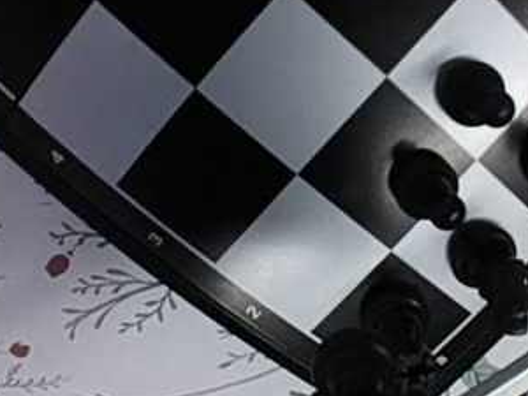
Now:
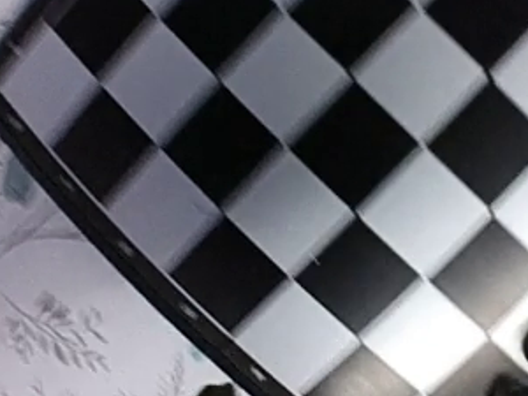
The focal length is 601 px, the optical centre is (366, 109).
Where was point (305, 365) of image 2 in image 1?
[124, 137]
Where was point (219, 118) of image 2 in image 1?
out of view
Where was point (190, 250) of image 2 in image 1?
out of view
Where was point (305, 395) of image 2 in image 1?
[129, 186]
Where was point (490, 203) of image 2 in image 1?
out of view
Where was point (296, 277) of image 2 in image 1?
out of view
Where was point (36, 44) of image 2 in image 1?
out of view
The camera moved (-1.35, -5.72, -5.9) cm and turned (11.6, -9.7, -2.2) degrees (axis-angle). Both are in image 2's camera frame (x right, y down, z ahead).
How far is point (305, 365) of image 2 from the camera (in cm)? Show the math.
Same point in image 1: (124, 137)
Lens distortion: too large to triangulate
Depth ≈ 19.8 cm
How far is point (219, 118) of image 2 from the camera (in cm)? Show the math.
Same point in image 1: out of view, so can't triangulate
Depth ≈ 19.7 cm
